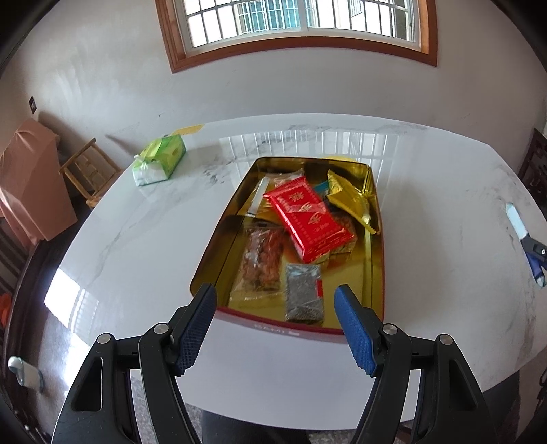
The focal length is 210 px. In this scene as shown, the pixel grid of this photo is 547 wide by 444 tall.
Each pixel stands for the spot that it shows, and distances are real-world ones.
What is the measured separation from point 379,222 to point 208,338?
0.734 feet

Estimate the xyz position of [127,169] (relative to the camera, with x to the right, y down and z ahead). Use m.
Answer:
(-0.445, -0.186, 0.505)

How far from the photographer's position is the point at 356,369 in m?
0.158

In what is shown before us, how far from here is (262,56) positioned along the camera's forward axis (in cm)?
81.6

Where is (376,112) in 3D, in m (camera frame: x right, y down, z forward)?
(0.597, -0.694, 0.985)

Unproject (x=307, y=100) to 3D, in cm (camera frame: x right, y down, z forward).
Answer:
(18.4, -72.7, 99.4)

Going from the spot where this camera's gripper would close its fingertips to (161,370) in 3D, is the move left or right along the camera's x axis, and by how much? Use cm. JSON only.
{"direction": "left", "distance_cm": 3.7}

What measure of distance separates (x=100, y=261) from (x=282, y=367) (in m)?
0.355

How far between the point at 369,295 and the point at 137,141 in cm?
166.6

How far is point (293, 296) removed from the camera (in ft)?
0.624

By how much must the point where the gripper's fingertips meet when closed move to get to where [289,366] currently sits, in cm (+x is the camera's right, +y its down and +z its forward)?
(1.5, 9.5, 4.0)

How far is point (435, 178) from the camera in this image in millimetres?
321

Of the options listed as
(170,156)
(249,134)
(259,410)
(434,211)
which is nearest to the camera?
(259,410)

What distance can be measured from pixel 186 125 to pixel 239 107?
375 millimetres

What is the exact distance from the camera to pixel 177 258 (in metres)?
0.273

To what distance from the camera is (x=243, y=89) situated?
96.6 centimetres

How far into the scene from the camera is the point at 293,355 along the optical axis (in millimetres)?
178

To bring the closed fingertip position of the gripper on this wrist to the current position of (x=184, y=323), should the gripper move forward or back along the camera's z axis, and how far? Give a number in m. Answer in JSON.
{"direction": "back", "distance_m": 0.053}

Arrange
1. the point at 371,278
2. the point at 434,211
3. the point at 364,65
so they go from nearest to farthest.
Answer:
the point at 371,278, the point at 434,211, the point at 364,65

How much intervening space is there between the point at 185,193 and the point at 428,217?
0.425 metres

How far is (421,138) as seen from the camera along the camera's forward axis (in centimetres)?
43.5

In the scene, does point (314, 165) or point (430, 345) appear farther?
point (314, 165)

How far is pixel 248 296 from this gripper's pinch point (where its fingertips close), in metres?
0.100

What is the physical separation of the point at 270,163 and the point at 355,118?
40.0 cm

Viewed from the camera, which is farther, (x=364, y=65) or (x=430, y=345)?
(x=364, y=65)

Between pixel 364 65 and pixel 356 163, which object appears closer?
pixel 356 163

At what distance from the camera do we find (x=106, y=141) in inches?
46.29
